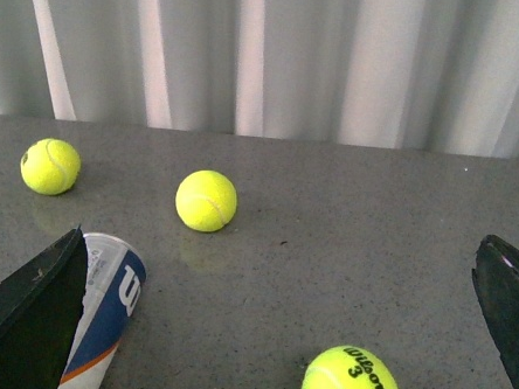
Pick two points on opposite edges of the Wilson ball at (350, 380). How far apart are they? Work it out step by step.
Actual size ~ 6.1 cm
Edge pixels: (303, 380), (394, 380)
Apparent size = 394 - 303 = 91 px
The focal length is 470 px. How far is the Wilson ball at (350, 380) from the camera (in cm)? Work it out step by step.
Depth = focal length * actual size / apparent size = 470 * 6.1 / 91 = 31.5 cm
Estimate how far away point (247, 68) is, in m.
0.66
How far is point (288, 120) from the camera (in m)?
0.70
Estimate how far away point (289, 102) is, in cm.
68.4
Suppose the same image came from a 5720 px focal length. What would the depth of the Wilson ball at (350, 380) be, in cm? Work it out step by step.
Depth = focal length * actual size / apparent size = 5720 * 6.1 / 91 = 383.4 cm
